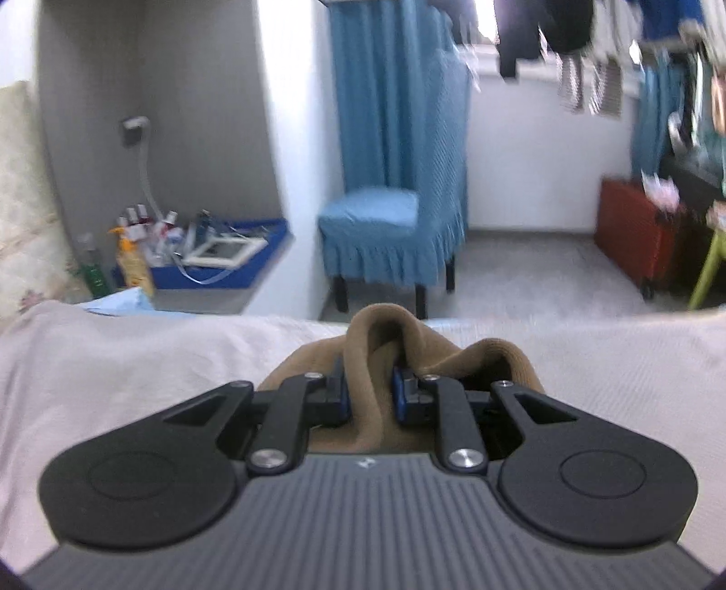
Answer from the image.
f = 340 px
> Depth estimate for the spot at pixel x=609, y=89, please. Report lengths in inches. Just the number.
31.3
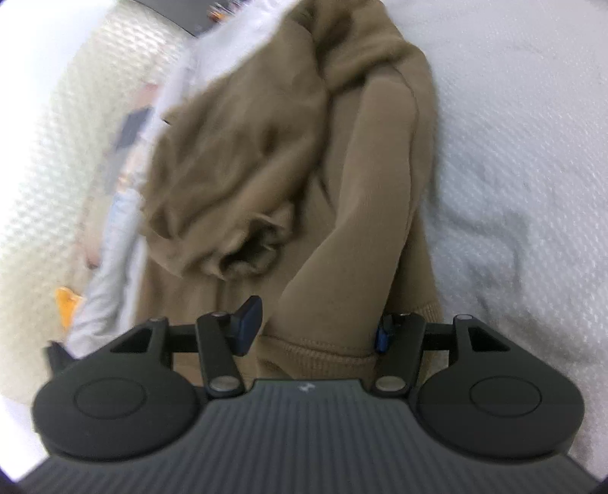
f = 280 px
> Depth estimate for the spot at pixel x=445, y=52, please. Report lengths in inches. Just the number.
8.2
